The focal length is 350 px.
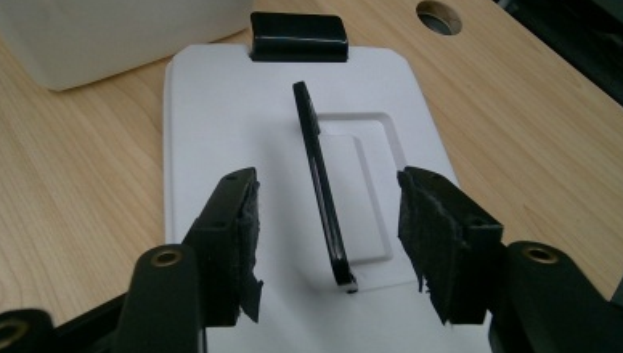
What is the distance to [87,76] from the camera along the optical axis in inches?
8.43

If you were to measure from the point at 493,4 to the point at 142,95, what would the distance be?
0.373 meters

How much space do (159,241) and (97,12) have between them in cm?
13.1

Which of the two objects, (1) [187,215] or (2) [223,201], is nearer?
(2) [223,201]

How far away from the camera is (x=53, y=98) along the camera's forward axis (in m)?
0.214

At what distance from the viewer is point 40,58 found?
0.186 meters

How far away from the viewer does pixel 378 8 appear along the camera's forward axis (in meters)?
0.331

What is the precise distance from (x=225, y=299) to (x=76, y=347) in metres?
0.027

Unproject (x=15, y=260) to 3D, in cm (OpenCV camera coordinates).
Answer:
(-15.1, 4.3, 17.2)

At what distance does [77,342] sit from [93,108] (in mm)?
200

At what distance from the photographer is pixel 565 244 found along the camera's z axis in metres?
0.262

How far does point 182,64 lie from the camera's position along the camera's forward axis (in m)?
0.216

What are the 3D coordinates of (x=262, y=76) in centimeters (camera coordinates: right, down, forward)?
(-3.2, -6.6, 22.8)

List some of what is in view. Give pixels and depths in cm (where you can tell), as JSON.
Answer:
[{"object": "lid", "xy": [225, 122], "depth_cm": 20.6}, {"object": "thin upright handle", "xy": [321, 188]}, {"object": "bin", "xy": [111, 16], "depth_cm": 19.2}]

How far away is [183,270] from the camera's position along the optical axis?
0.063 metres

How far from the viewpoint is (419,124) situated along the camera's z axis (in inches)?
9.59

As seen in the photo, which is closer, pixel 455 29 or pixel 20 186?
pixel 20 186

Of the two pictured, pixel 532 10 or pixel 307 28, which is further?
pixel 532 10
